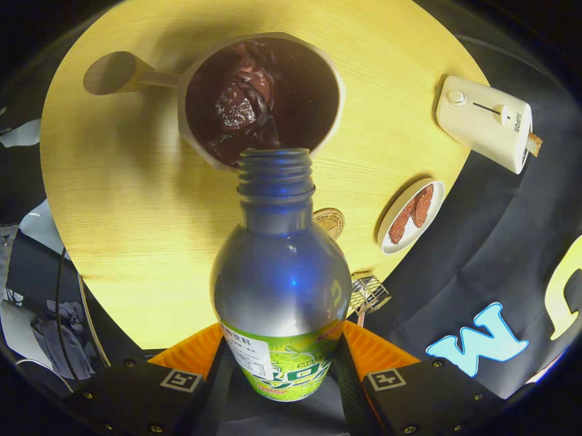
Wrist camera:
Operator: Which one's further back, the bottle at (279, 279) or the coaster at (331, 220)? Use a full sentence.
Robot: Of the bottle at (279, 279) and the coaster at (331, 220), the camera is farther from the coaster.
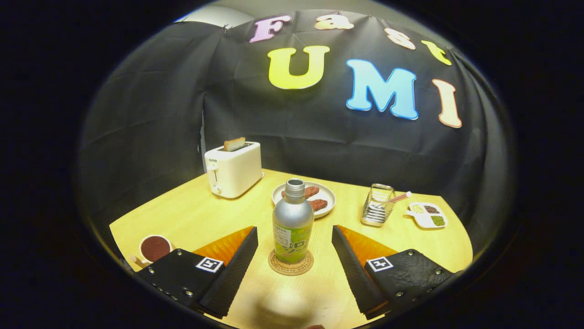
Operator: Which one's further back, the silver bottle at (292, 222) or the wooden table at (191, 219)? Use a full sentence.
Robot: Of the silver bottle at (292, 222) and the wooden table at (191, 219), the camera is farther from the wooden table.
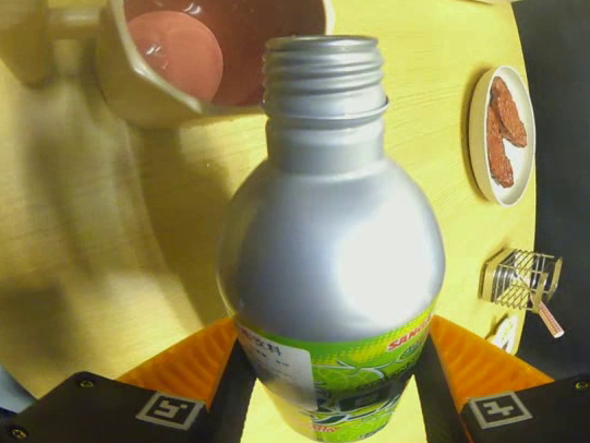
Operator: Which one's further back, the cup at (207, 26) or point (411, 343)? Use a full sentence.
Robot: Of the cup at (207, 26) and point (411, 343), the camera is farther from the cup at (207, 26).
